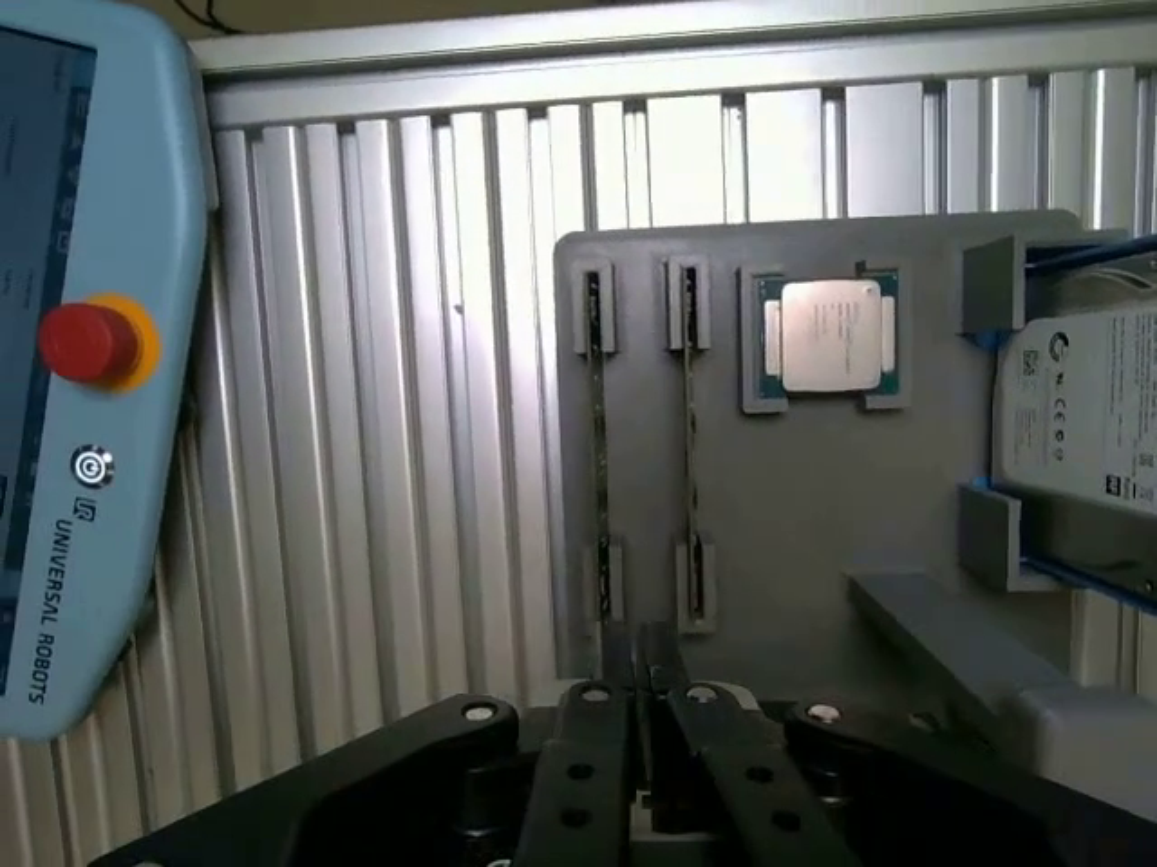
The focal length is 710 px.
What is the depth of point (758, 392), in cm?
27.8
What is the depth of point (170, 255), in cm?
26.6
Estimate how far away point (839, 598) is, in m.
0.294
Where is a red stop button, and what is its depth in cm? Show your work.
Location: (91, 344)
Edges: (89, 304), (89, 383)
Apparent span = 383 − 304 = 79 px
True span ≈ 2.8 cm
Distance from the camera = focal length × true span / apparent span = 710 × 2.8 / 79 = 25.2 cm
